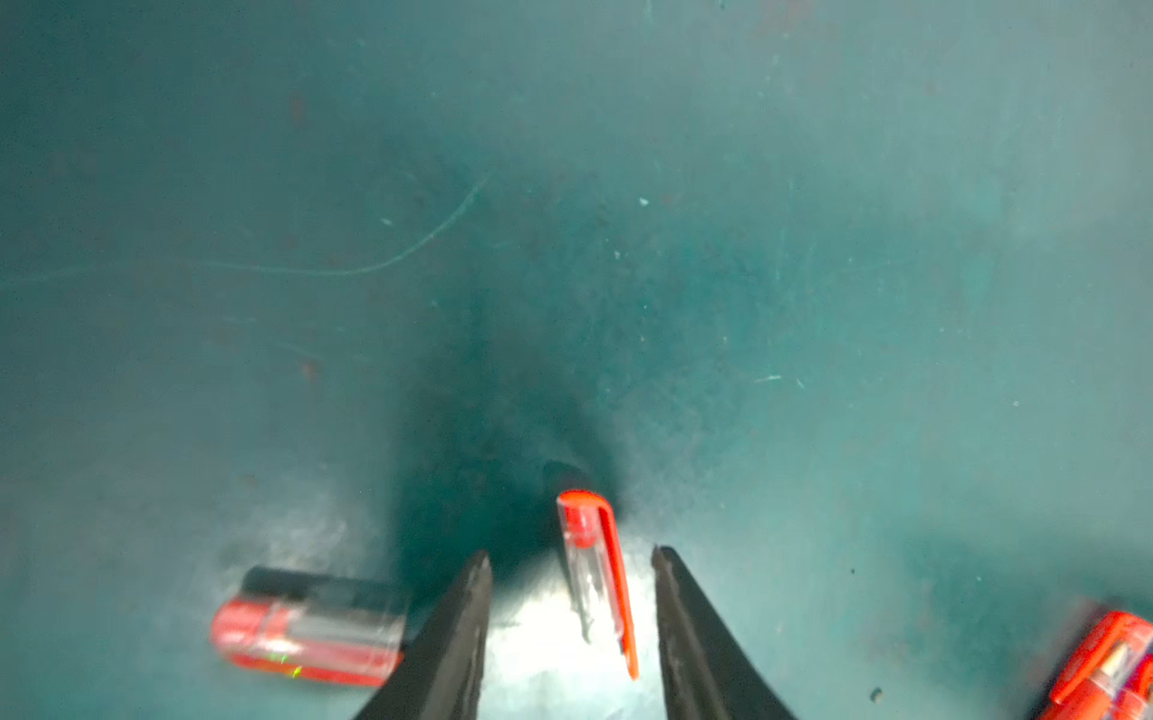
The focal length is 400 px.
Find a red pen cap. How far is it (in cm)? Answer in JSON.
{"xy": [596, 561], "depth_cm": 10.0}
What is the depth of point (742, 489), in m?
0.116
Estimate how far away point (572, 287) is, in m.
0.099
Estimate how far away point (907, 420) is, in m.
0.130
